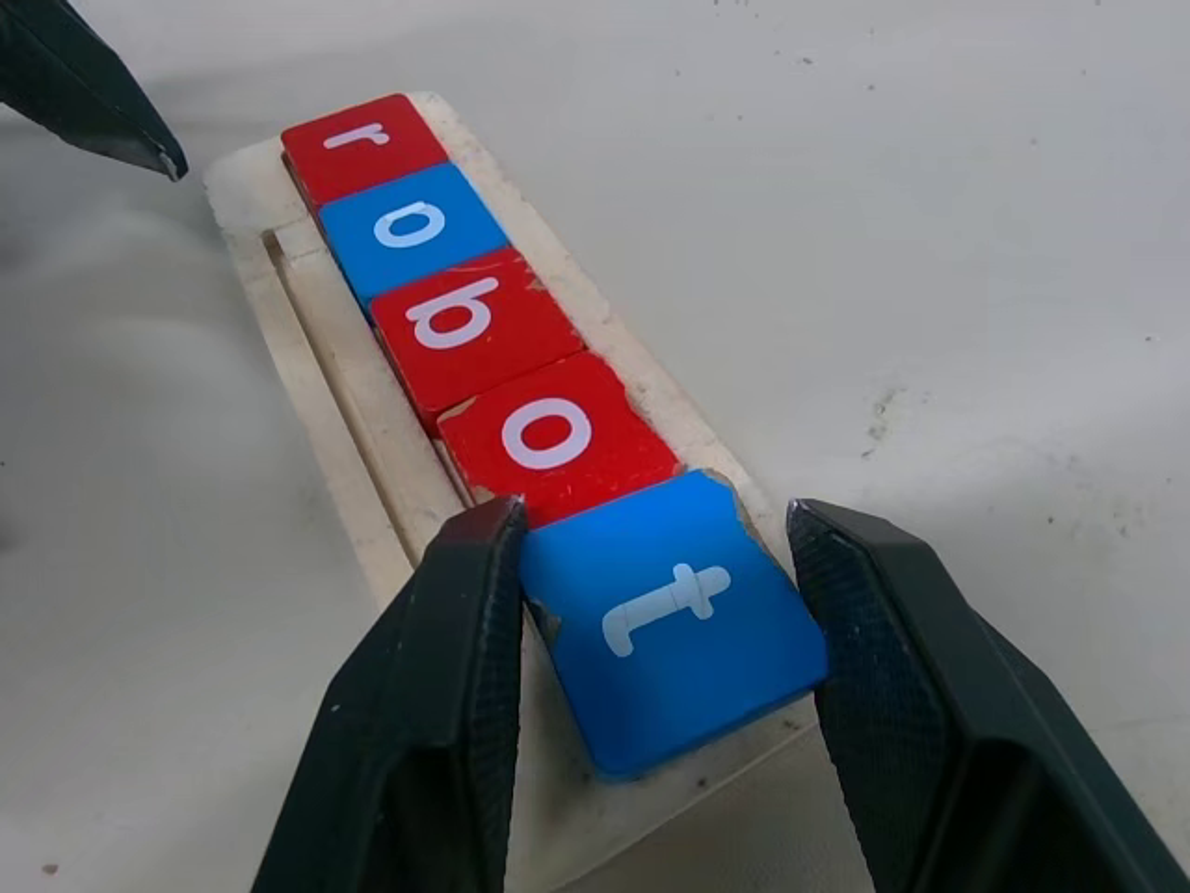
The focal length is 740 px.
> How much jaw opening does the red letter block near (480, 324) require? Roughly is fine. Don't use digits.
three centimetres
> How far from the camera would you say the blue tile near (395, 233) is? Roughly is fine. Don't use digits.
fifteen centimetres
